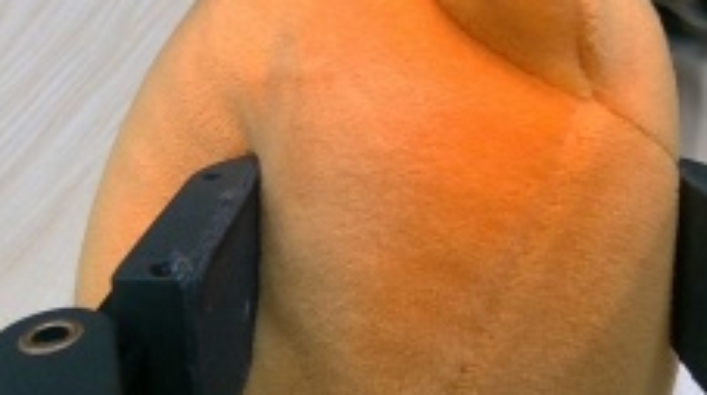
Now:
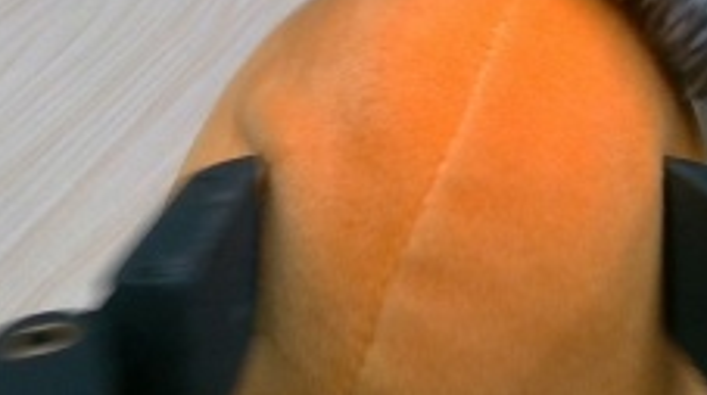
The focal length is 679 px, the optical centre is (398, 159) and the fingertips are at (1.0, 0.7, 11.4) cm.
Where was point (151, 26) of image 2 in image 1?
[48, 40]
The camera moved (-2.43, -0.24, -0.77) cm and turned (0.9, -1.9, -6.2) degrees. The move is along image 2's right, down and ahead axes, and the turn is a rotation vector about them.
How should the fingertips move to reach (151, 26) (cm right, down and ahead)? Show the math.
In image 1: (48, 40)
Lens distortion: small
With the camera's turn undone = (48, 40) rotated by (-0.9, 1.9, 6.2) degrees = (91, 18)
Parallax in x = 91 - 151 = -60 px
Pixels from centre = 91 - 398 = -307 px
Depth = (focal length × move right - pixels from centre × move ahead) / parallax = (679 × (-2.43) - (-307) × (-0.77)) / (-60) = (-1649.97 - 236.39) / (-60) = -1886.36 / (-60) = 31.4 cm
Right of the camera = (x - centre x) × depth / focal length = (151 - 398) × 31.4 / 679 = -11.4 cm
Down from the camera = (y - centre y) × depth / focal length = (26 - 159) × 31.4 / 679 = -6.2 cm
From the fingertips = (right, down, depth) - fingertips = (-11.4, -6.2, 31.4) - (1.0, 0.7, 11.4) = (-12.4, -6.9, 20.0) cm
Between the fingers? no
